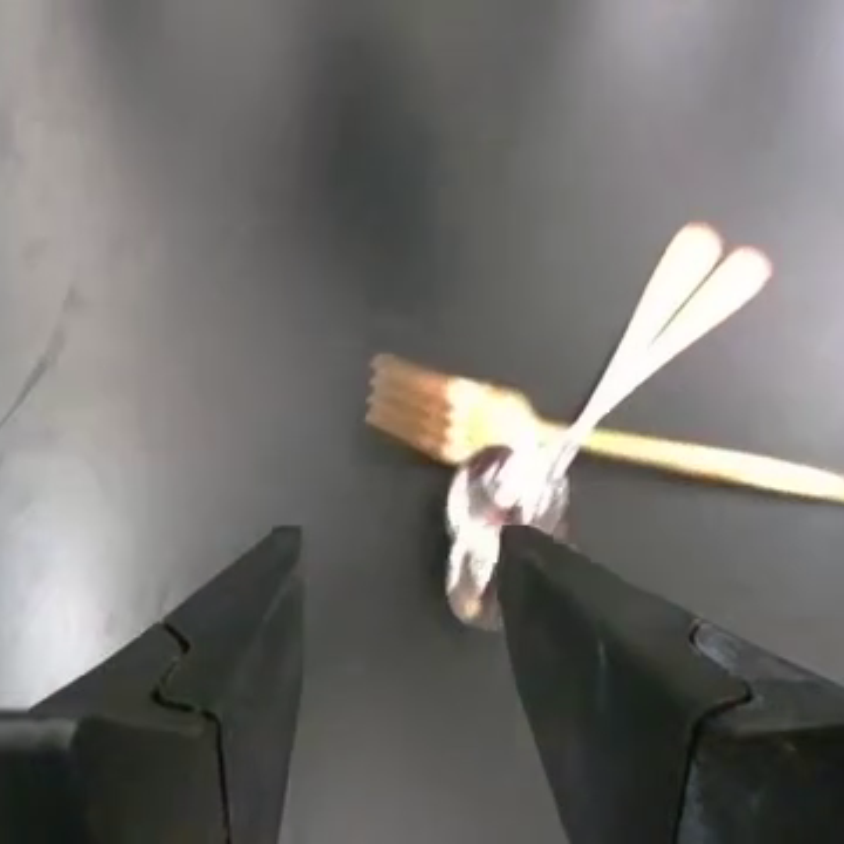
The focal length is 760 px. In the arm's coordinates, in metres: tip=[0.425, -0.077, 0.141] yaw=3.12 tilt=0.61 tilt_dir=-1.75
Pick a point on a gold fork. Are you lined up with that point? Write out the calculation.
Gold fork: pixel (451, 413)
Spot straight below the gripper: (321, 599)
Offset right in the image ≈ 0.043 m
Offset up in the image ≈ 0.061 m
Image right, in the arm's axes = (cos(yaw), sin(yaw)) = (cos(3.12), sin(3.12)) = (-1.000, 0.022)
Image up, in the arm's axes = (-sin(yaw), cos(yaw)) = (-0.022, -1.000)
Move = offset right * image right + offset up * image up = 0.043 * (-1.000, 0.022) + 0.061 * (-0.022, -1.000) = (-0.044, -0.060) m
New position = tip + move = (0.425, -0.077) + (-0.044, -0.060) = (0.381, -0.137) m
Length of the move = sqrt((-0.044)^2 + (-0.060)^2) = 0.074 m
Lined up (within 0.02 m)? 0.074 >= 0.02, so no
